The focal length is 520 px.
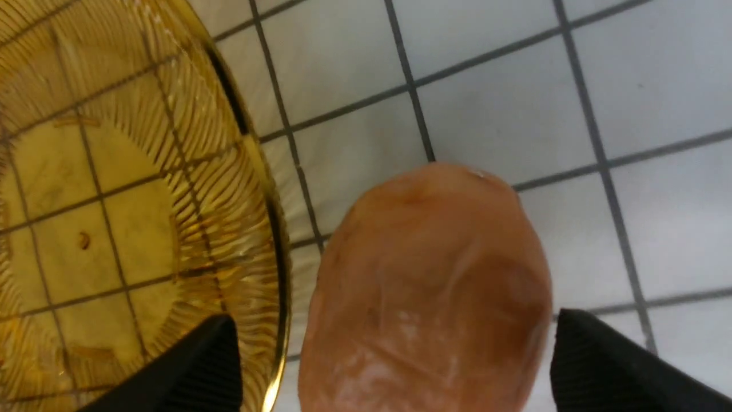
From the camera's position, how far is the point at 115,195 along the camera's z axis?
0.700 ft

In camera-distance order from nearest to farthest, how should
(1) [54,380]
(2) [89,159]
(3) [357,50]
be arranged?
(3) [357,50] < (2) [89,159] < (1) [54,380]

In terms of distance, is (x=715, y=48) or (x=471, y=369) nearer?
(x=471, y=369)

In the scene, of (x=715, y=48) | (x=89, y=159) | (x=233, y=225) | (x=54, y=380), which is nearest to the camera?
(x=715, y=48)

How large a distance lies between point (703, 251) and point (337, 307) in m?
0.099

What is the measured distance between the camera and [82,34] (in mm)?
207

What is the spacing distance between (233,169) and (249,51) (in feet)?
0.137

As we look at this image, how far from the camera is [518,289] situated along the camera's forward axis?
10.8cm

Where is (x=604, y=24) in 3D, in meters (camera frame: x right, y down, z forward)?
(0.062, -0.052, 0.142)

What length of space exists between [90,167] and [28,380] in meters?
0.114

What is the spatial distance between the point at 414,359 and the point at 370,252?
0.97 inches

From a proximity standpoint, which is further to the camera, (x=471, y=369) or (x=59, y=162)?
(x=59, y=162)

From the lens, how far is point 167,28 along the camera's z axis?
0.618ft

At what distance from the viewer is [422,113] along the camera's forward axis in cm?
16.3

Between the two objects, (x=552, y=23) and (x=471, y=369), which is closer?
(x=471, y=369)

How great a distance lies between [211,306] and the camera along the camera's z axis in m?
0.201

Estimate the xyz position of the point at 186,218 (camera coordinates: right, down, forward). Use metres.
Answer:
(-0.074, 0.001, 0.201)

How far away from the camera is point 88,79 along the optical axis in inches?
8.30

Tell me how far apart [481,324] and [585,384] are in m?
0.022

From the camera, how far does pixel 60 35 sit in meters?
0.211

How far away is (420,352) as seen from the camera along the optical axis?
0.108 meters

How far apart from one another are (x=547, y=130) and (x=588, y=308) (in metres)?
0.053

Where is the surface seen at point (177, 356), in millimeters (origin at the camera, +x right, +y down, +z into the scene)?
(-36, 26, 95)
